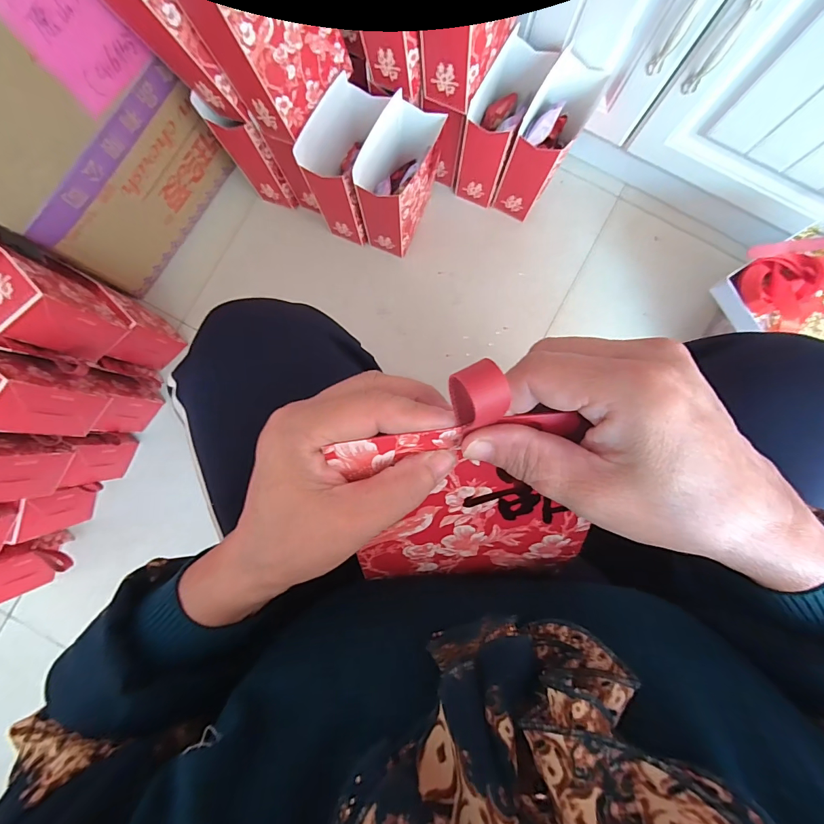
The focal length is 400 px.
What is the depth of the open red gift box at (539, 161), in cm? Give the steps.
Edges: (587, 66), (500, 211)
Actual size ≈ 28.0 cm
Size in the image = sqrt((587 - 500)^2 + (211 - 66)^2) = 169 px
Depth = focal length * actual size / size in the image = 400 * 28.0 / 169 = 66.3 cm
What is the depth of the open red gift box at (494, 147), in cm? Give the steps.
Edges: (530, 45), (459, 197)
Actual size ≈ 27.4 cm
Size in the image = sqrt((530 - 459)^2 + (197 - 45)^2) = 168 px
Depth = focal length * actual size / size in the image = 400 * 27.4 / 168 = 65.2 cm
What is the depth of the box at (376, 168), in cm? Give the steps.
Edges: (431, 112), (374, 247)
Actual size ≈ 23.3 cm
Size in the image = sqrt((431 - 374)^2 + (247 - 112)^2) = 147 px
Depth = focal length * actual size / size in the image = 400 * 23.3 / 147 = 63.4 cm
